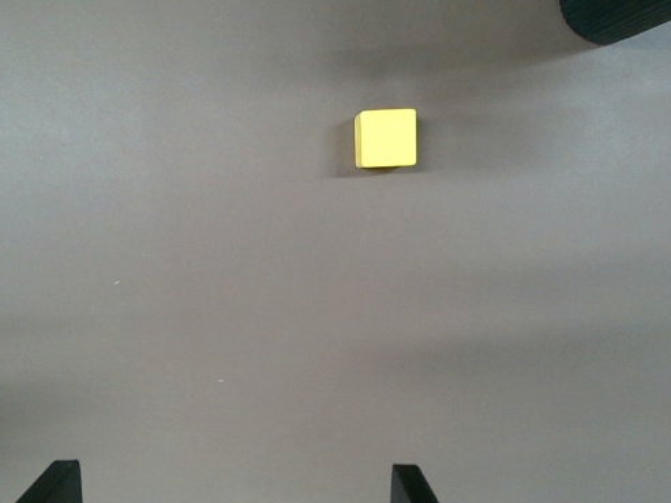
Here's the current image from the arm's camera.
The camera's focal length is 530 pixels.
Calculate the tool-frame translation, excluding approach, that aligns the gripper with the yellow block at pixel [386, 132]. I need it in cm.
right: 11.2 and up: 15.9

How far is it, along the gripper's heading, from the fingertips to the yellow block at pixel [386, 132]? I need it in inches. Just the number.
12.7

